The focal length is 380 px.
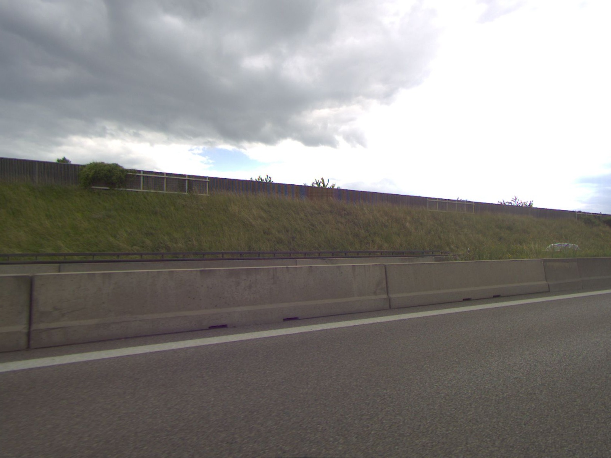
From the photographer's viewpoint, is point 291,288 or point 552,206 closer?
point 291,288

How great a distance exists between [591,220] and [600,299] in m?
82.3

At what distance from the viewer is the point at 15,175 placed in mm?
30221

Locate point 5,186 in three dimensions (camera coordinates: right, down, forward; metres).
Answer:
(-23.03, -3.11, 28.80)

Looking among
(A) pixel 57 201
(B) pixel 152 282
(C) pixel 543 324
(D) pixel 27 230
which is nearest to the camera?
(B) pixel 152 282

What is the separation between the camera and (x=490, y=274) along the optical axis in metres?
9.64

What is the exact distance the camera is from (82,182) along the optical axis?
3208 centimetres

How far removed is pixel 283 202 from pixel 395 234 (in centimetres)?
1286

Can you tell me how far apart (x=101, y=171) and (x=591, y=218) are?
8641 cm

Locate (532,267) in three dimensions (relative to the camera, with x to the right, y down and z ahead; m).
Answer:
(6.41, 1.06, 10.64)

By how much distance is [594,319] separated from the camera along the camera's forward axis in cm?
690

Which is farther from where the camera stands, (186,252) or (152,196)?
(152,196)

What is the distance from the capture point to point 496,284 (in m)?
9.61

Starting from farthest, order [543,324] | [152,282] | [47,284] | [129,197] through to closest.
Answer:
[129,197], [543,324], [152,282], [47,284]

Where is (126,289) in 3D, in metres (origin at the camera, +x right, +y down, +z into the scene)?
(-2.53, 0.82, 5.30)

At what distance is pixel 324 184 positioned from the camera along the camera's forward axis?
1792 inches

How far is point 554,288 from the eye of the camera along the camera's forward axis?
1062cm

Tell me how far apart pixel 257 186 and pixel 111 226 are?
53.2ft

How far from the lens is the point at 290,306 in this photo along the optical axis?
655 centimetres

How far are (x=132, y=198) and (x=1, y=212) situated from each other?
357 inches

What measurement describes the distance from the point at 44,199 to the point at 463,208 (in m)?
53.4

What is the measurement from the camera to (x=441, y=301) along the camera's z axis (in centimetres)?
830

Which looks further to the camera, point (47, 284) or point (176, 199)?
point (176, 199)
